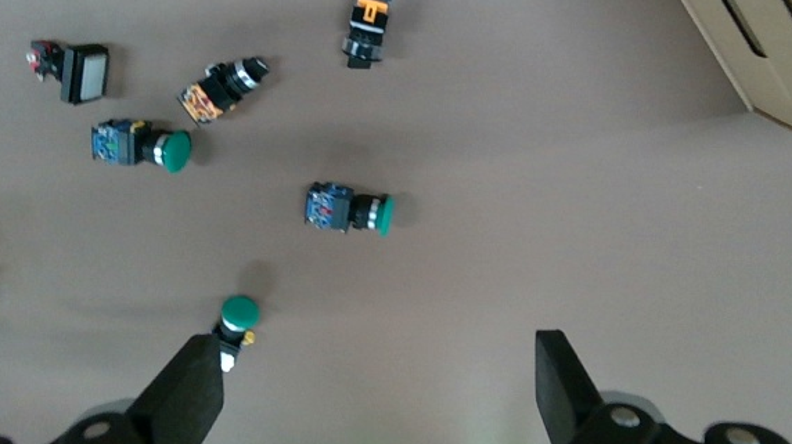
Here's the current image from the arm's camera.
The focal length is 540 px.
Prompt: Give the along-axis distance from the fingertip plane to the green-capped push buttons near [348, 208]. Roughly is fine.
Response: 33 cm ahead.

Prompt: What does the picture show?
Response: Several small push-button-like parts, three with green caps, lie scattered on a plain greyish surface, with two black gripper fingers at the bottom edge.

Prompt: Should you shift left or right to be lined up with the green-capped push buttons near [348, 208]?
Response: Left, that's it.

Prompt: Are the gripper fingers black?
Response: Yes, they are black.

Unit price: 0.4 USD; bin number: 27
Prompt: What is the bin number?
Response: The bin number is 27.

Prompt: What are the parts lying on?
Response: A plain greyish surface.

